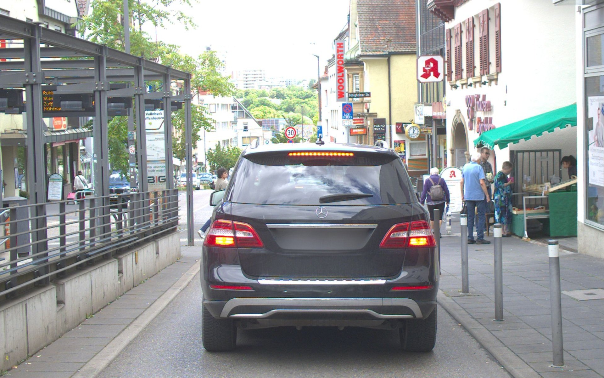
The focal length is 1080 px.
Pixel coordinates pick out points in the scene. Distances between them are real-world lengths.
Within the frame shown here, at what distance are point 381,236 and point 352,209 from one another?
311mm

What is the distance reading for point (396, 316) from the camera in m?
8.01

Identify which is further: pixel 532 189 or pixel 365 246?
pixel 532 189

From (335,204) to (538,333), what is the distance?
2919mm

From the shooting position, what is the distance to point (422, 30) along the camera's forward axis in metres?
59.5

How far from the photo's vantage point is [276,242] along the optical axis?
8050 mm

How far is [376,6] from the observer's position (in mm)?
60327

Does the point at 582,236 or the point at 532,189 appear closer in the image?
the point at 582,236

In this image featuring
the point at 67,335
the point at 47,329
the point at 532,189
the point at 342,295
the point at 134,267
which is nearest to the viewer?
the point at 342,295

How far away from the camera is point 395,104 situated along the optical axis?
58.9 meters

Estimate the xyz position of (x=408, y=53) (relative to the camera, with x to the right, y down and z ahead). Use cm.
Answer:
(590, -710, 5855)

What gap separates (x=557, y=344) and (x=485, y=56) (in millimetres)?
18715

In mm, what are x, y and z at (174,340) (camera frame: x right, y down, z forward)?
(-1126, 1383, 9701)

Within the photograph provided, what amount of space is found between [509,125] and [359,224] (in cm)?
1688

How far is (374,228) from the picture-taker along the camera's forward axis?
8.05 meters

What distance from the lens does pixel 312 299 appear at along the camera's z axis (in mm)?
7976

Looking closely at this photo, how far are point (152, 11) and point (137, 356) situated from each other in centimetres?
1773

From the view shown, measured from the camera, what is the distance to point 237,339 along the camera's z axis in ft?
27.7

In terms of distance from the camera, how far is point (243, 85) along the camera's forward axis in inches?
1042

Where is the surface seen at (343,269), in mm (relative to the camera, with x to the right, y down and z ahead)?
(320, 620, 7995)

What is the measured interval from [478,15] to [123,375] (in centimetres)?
2178

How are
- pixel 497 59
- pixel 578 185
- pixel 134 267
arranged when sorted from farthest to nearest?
pixel 497 59 > pixel 578 185 > pixel 134 267

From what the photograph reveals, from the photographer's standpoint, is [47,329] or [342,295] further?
[47,329]
